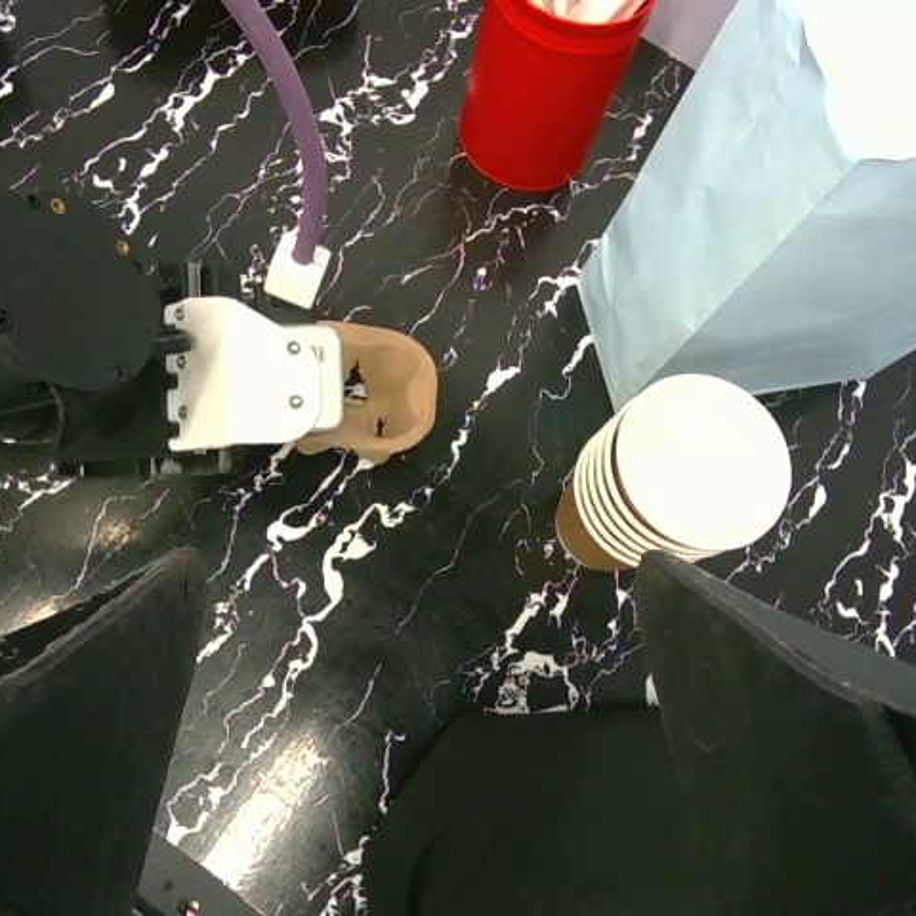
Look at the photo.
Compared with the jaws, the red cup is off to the right.
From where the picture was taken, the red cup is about 46.9 centimetres away.
